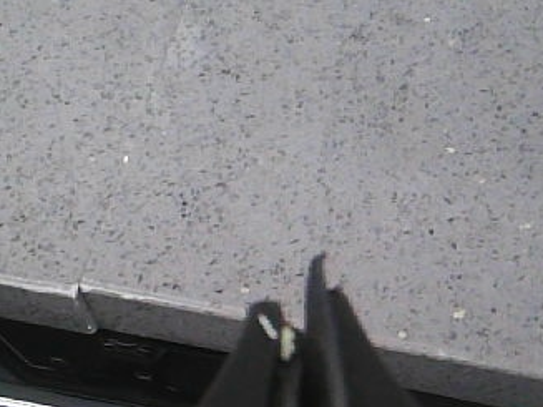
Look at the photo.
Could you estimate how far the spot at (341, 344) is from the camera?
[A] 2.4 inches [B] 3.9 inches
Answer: [B] 3.9 inches
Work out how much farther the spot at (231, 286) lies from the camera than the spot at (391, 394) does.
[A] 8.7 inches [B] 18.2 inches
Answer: [A] 8.7 inches
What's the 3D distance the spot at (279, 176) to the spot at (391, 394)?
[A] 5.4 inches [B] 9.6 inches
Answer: [B] 9.6 inches
